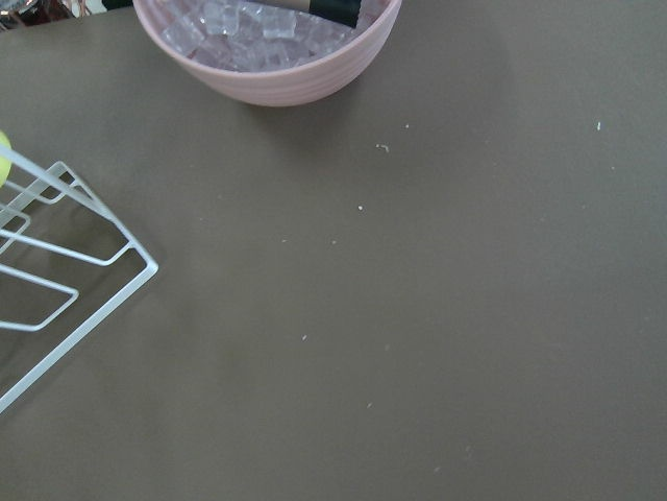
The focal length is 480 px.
Q: Which is farther out, the point at (478,438) or the point at (289,233)?
A: The point at (289,233) is more distant.
Q: How far away from the viewer does the point at (250,341) sit? No need to be exact.
A: Roughly 36cm.
Q: Range to the point at (318,37)? No need to be exact.
A: Approximately 37cm.
